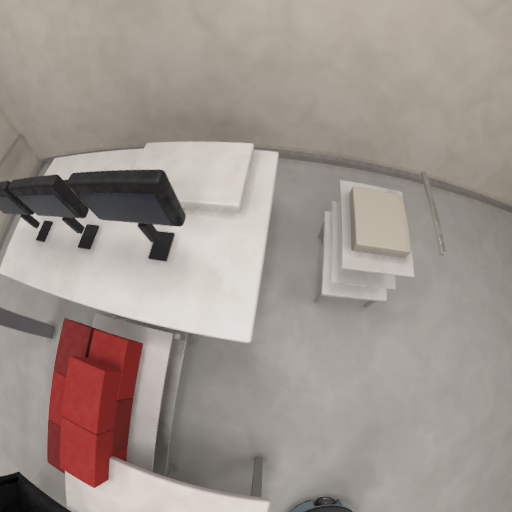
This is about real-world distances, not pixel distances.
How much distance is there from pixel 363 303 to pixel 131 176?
1.954 metres

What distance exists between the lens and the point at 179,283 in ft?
4.286

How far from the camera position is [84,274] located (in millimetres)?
1343

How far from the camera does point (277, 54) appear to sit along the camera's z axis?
159.3 centimetres

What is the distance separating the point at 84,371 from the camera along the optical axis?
96.7 cm

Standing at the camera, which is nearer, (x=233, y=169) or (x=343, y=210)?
(x=343, y=210)

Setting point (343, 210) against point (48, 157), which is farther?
point (48, 157)

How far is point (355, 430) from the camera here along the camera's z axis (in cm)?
156.6

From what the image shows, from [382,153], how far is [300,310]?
1919 millimetres

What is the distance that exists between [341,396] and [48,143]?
493.5cm

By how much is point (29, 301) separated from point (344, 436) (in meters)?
3.538

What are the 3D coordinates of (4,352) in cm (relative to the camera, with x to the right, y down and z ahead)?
(-310.3, 119.1, 179.6)

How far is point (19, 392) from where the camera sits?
1.622 m

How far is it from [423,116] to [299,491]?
11.522 feet

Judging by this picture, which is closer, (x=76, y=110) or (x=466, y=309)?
(x=466, y=309)

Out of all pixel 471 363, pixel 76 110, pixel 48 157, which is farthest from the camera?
pixel 48 157

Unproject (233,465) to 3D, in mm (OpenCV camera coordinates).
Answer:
(-178, 1657, 1490)

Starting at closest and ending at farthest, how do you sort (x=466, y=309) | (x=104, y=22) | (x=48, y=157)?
1. (x=104, y=22)
2. (x=466, y=309)
3. (x=48, y=157)

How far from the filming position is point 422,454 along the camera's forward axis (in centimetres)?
138.0

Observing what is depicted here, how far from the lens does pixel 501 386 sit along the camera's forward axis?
4.913ft

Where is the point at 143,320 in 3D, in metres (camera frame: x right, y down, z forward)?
(-0.608, 0.348, 1.230)

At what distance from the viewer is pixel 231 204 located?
4.618ft

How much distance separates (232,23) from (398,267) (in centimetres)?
213.2
